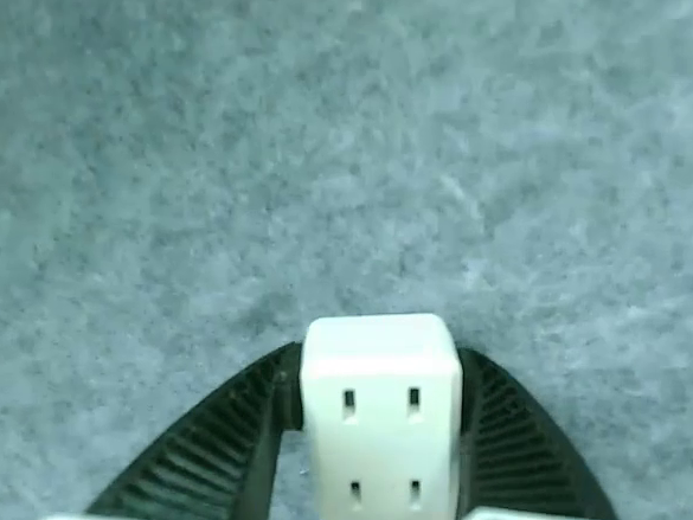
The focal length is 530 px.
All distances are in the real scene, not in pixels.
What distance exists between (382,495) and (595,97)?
0.290 feet

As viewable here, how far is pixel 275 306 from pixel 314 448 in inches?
1.44

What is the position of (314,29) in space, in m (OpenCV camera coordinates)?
(-0.007, -0.050, 0.116)

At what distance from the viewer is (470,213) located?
4.37 inches

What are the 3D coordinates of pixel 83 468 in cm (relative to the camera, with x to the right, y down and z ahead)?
(-8.0, 6.3, 16.2)

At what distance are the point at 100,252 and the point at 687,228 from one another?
13.8 centimetres

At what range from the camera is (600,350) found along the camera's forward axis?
0.11 metres

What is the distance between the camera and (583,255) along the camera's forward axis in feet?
0.34

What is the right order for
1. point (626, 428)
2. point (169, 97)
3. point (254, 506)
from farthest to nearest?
1. point (169, 97)
2. point (626, 428)
3. point (254, 506)

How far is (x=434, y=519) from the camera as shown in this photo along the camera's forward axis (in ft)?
0.36

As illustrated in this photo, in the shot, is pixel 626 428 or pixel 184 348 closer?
pixel 626 428

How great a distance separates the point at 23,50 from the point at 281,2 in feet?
0.25

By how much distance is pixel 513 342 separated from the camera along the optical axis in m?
0.11

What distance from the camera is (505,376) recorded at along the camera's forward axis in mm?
107

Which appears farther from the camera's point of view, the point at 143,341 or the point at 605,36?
the point at 143,341

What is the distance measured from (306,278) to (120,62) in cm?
7.1

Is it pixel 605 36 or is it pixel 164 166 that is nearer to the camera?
pixel 605 36

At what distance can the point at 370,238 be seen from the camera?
0.12 m

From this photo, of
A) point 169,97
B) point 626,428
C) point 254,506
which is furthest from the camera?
point 169,97

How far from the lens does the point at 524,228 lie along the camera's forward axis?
0.354 feet

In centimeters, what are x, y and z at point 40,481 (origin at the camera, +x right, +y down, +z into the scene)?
(-9.7, 7.0, 17.0)

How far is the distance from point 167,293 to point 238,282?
0.072ft

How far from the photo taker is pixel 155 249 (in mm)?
140
